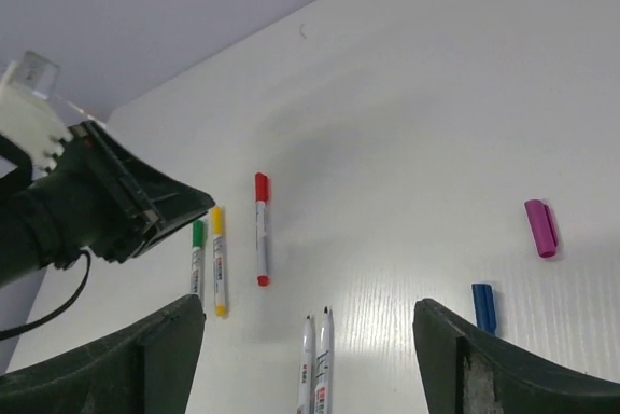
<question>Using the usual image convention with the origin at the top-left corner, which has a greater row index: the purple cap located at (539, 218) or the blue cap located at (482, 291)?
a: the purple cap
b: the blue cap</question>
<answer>b: the blue cap</answer>
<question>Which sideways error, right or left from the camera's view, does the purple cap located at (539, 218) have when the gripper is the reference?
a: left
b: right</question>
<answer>b: right</answer>
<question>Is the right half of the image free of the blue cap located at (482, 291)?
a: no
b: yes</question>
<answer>a: no</answer>
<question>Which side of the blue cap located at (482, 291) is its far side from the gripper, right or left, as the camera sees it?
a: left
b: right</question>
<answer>b: right</answer>
